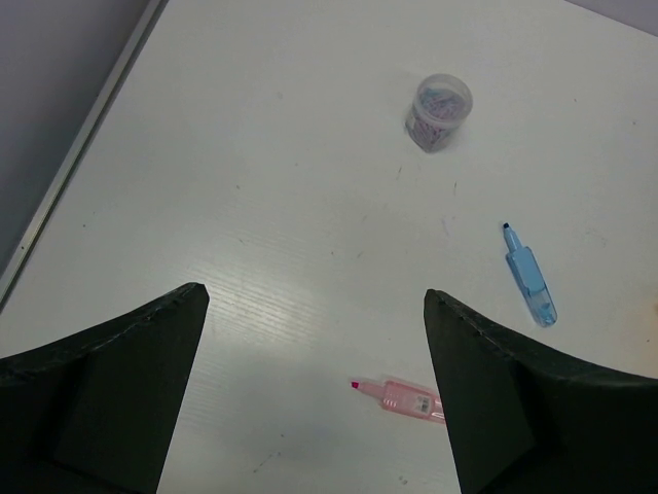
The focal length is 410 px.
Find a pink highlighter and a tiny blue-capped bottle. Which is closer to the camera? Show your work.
Pink highlighter: at (401, 398), depth ≈ 37.4 cm
Tiny blue-capped bottle: at (521, 261), depth ≈ 42.0 cm
Depths: 37.4 < 42.0
Answer: pink highlighter
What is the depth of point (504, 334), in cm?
9.7
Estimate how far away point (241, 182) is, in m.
0.41
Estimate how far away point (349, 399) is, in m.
0.38
